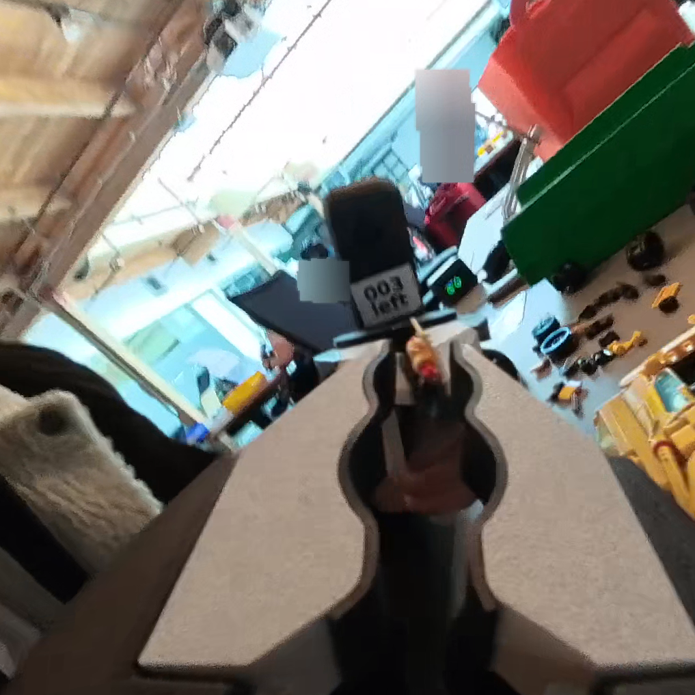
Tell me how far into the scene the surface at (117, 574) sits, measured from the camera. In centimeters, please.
7.7 cm
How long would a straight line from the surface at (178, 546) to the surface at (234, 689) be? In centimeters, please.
2.5 cm
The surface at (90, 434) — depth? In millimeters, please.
362 mm
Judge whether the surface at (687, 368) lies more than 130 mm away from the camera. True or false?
true
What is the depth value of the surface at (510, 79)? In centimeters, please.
107.4 cm
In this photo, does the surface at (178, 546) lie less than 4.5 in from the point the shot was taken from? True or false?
true
